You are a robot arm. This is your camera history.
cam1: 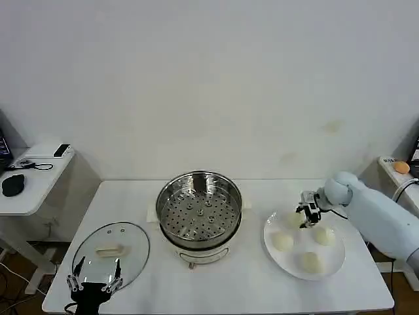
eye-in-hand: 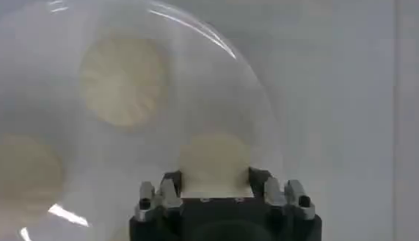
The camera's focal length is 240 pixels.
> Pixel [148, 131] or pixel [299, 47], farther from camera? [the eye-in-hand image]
Pixel [299, 47].
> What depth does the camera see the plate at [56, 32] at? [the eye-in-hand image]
20.1 centimeters.
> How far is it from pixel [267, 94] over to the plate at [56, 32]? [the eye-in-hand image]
21.4 centimeters.
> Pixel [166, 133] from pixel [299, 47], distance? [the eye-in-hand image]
18.5 centimeters.
